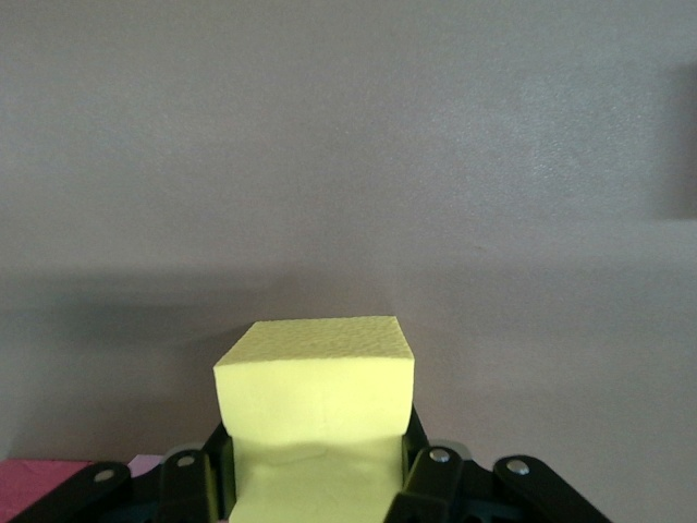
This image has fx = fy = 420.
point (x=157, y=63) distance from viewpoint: 17.1cm
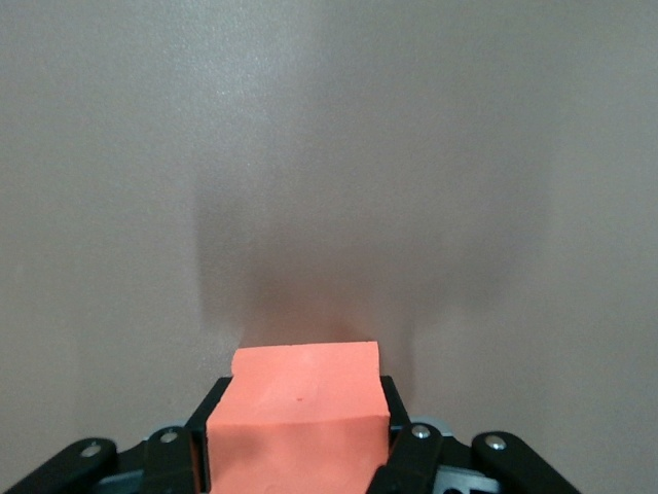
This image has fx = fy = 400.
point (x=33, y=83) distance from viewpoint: 15.4cm
